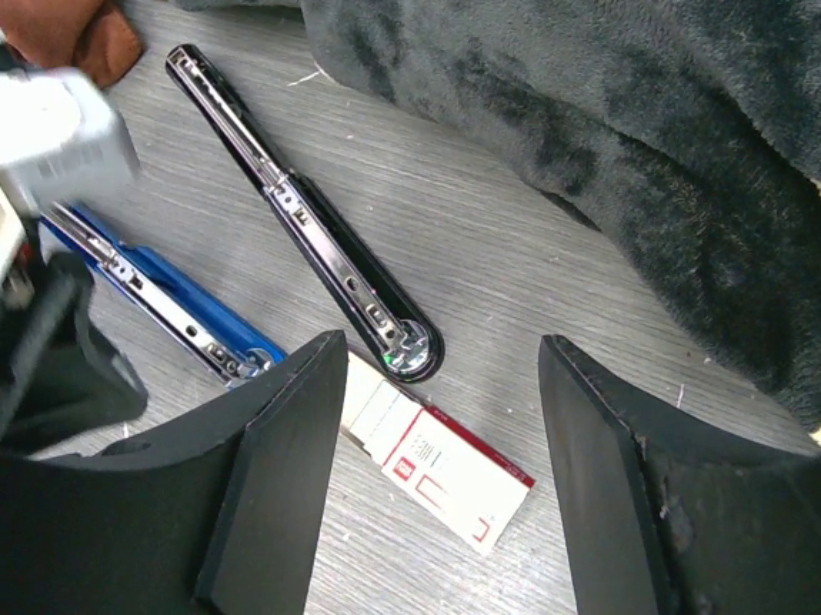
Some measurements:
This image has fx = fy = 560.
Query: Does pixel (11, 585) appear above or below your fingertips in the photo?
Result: Below.
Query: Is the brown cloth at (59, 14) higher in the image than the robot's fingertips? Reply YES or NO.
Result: YES.
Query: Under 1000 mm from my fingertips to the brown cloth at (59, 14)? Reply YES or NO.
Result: YES.
